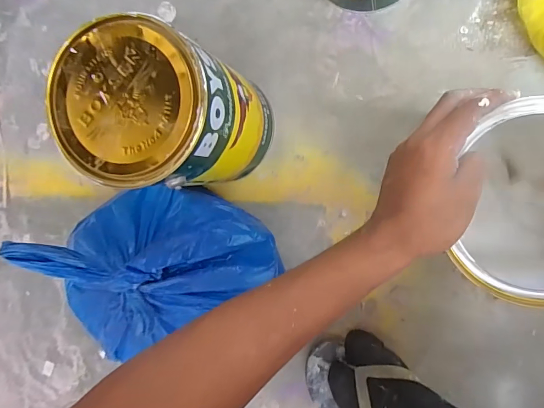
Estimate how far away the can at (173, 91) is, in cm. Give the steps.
Edges: (46, 102), (269, 104)
Real span ≈ 25.7 cm
Span in pixels = √((269 - 46)² + (104 - 102)²) = 223 px
Focal length ≈ 370 px
Depth = focal length · real span / span in pixels = 370 · 25.7 / 223 = 42.6 cm
